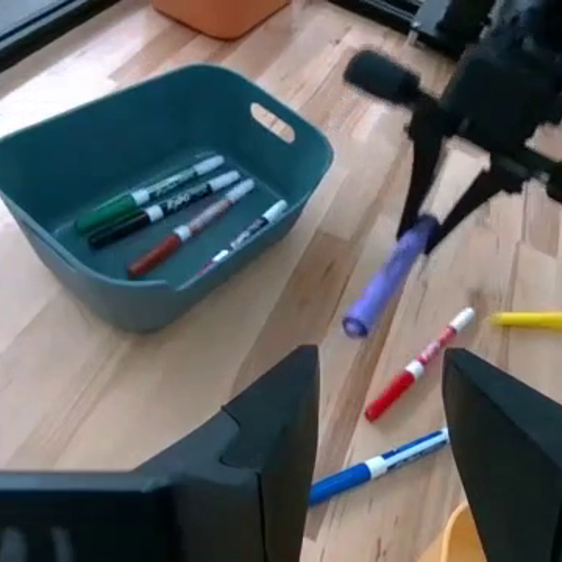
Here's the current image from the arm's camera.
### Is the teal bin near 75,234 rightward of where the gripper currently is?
No.

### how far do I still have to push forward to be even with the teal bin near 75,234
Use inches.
Approx. 10.2in.

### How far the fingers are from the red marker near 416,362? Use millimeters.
Approx. 269mm.

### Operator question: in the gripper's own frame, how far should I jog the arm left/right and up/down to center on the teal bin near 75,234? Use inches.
Left by 8.1in, down by 1.4in.

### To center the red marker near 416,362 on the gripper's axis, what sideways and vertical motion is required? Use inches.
Right by 1.7in, down by 4.9in.

